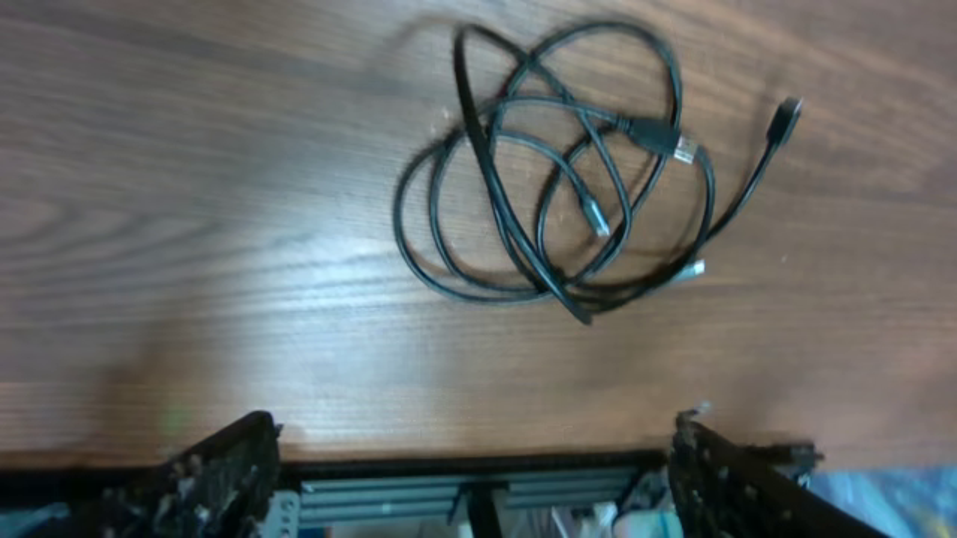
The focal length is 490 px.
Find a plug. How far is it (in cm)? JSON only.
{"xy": [788, 109], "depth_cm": 26.7}
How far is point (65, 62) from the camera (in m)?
0.203
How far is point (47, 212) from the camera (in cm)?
23.5
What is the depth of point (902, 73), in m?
0.299
